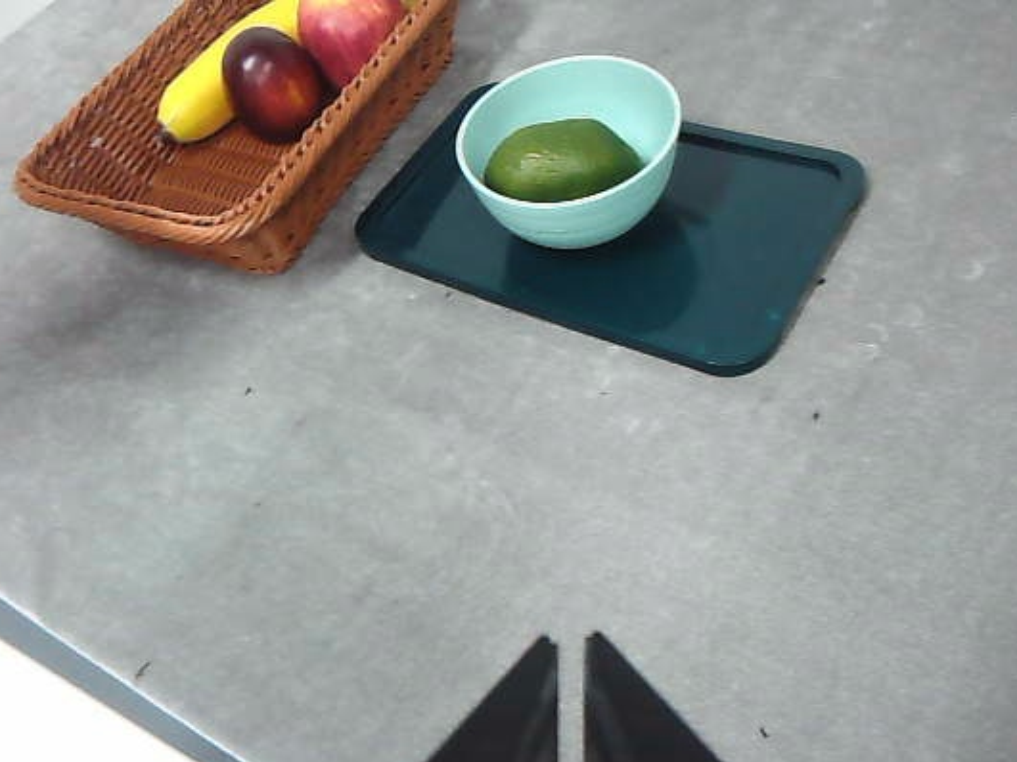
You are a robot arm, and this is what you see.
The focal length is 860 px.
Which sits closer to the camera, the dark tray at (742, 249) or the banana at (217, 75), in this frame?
dark tray
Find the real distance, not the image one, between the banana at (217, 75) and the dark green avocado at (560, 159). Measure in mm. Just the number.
265
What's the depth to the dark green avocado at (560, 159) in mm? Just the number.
456
